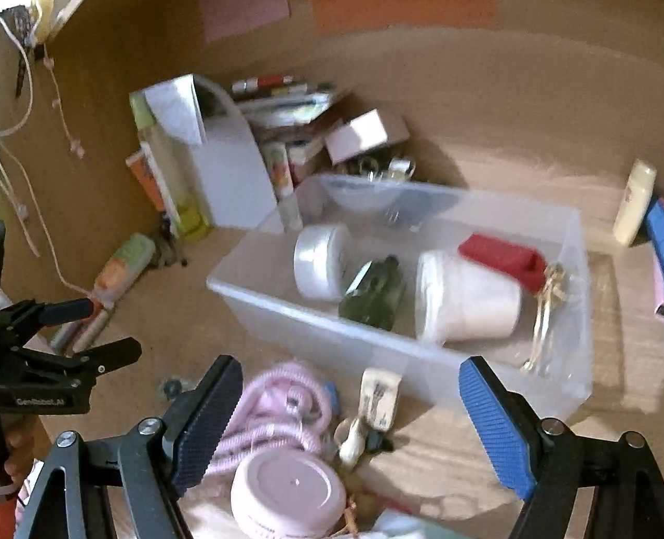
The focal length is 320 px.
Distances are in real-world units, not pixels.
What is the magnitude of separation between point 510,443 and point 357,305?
15.6 centimetres

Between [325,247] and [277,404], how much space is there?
0.120 meters

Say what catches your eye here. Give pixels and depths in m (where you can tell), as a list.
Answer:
- clear plastic bin (577, 265)
- green glass bottle (375, 290)
- round pink lidded case (289, 495): 0.133 m
- red pouch (504, 255): 0.199 m
- paper file holder (230, 172): 0.357 m

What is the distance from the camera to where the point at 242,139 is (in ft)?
1.014

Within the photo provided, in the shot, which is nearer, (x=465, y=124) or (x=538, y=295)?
(x=538, y=295)

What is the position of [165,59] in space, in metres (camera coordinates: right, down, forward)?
(-0.274, -0.340, 0.385)

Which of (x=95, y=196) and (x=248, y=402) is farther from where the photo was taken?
(x=95, y=196)

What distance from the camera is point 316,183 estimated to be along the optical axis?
12.66 inches

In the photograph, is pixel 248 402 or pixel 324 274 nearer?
pixel 248 402

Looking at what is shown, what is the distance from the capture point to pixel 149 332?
31.0 cm

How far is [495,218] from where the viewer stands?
0.247 meters

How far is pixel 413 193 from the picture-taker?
0.896ft

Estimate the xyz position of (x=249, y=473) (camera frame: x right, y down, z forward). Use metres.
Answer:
(-0.044, 0.106, 0.139)

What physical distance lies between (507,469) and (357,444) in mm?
136

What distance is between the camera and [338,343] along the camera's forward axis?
19.2 centimetres

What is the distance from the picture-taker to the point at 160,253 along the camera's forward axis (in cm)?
41.3

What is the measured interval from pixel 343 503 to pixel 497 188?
1.202 feet

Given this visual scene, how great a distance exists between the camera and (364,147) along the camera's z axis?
31.8cm
